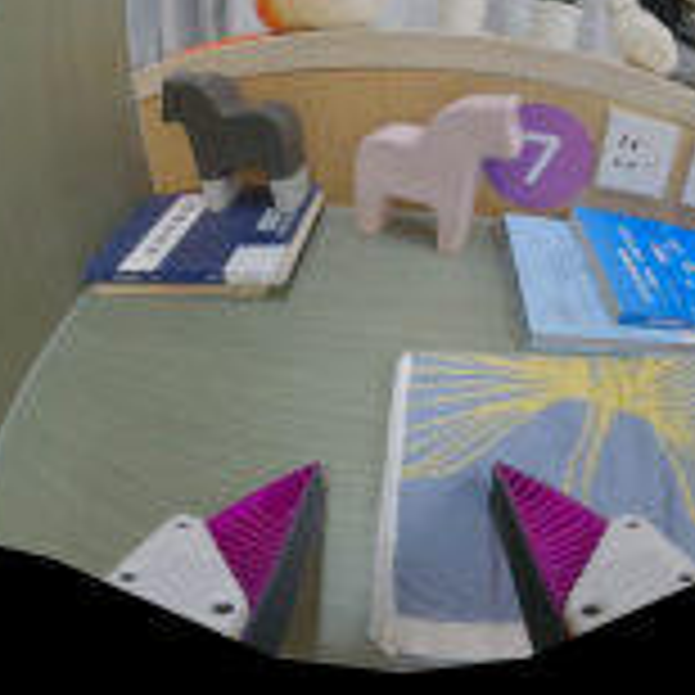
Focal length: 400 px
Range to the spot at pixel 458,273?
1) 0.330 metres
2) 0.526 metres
1) 0.330 metres
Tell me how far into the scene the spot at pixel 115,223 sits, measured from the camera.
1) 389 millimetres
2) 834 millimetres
1) 389 millimetres
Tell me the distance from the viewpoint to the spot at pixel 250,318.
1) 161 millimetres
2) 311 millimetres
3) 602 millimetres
2) 311 millimetres
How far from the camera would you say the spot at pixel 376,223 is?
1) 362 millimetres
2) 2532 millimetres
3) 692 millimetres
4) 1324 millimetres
1) 362 millimetres
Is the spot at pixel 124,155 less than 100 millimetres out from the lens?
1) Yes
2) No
2) No
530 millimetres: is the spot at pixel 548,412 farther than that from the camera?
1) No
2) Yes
1) No
